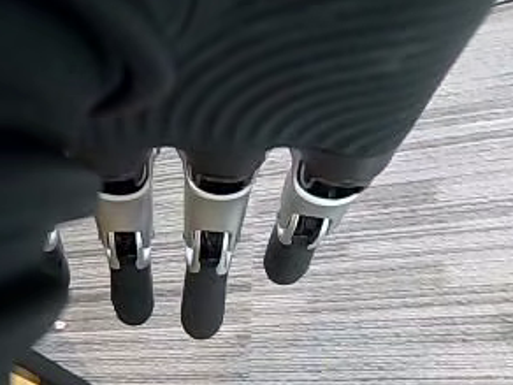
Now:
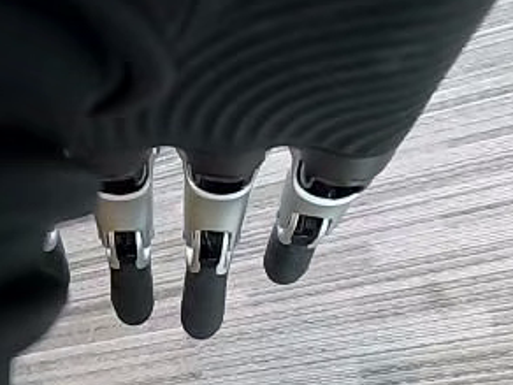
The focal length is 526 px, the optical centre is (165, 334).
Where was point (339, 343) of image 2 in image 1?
[399, 363]
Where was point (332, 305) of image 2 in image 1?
[396, 322]
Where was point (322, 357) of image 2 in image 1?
[378, 375]
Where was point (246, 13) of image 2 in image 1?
on the gripper
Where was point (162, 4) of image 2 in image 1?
on the gripper
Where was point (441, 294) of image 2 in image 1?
out of view
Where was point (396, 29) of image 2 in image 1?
on the gripper
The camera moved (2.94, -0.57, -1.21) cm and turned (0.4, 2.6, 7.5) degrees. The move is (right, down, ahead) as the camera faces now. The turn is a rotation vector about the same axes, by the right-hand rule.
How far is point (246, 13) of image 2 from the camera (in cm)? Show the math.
Same point in image 1: it moves with the camera, so can't triangulate
Depth ≈ 5.2 cm
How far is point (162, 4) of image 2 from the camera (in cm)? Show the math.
Same point in image 1: it moves with the camera, so can't triangulate
Depth ≈ 4.8 cm
